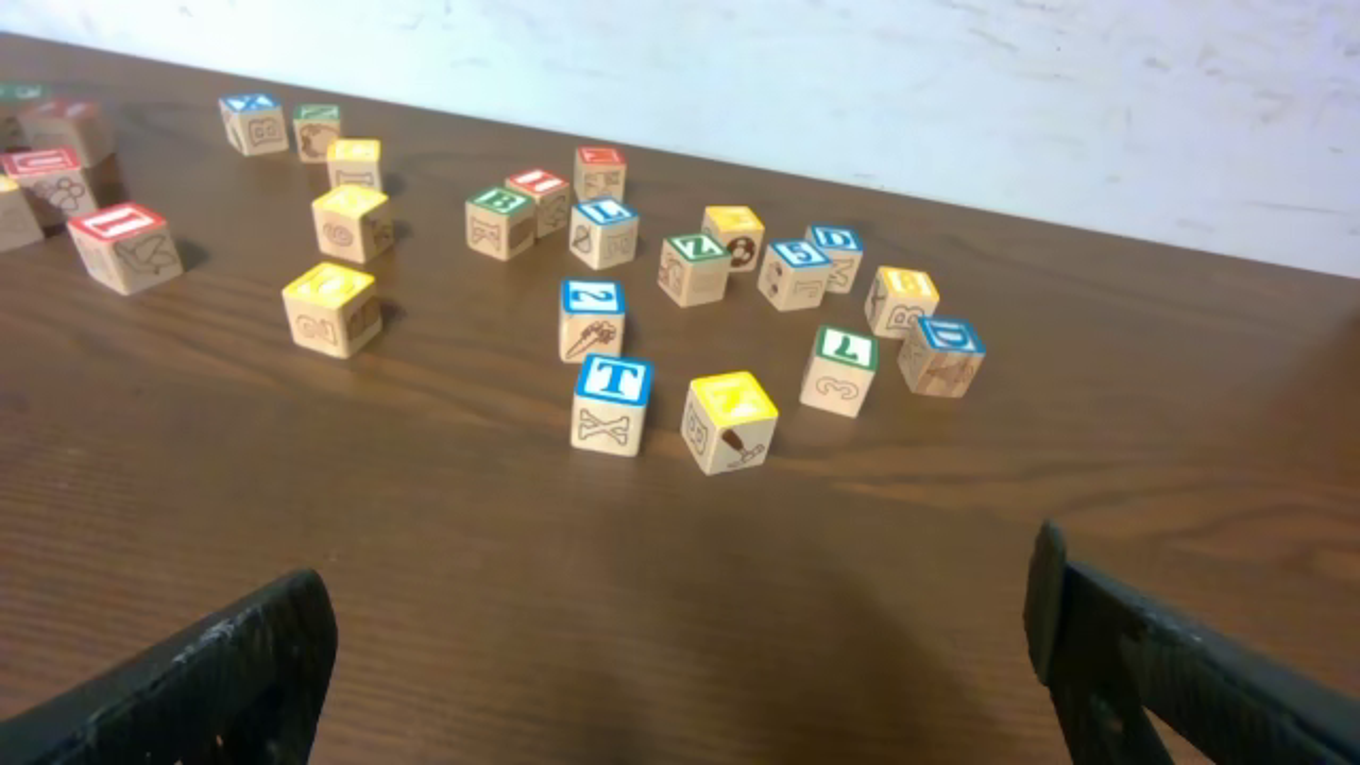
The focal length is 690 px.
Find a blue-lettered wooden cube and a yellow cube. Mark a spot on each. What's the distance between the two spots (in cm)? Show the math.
Blue-lettered wooden cube: at (591, 311), depth ≈ 32.6 cm
Yellow cube: at (729, 421), depth ≈ 28.0 cm
Difference in the image plane ≈ 7.9 cm
Depth difference = 32.6 − 28.0 = 4.6 cm
Total distance = √(difference in the image plane² + depth difference²) = √(7.9² + 4.6²) = 9.1 cm
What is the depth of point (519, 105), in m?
0.566
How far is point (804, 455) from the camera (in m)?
0.313
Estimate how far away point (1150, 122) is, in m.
0.508
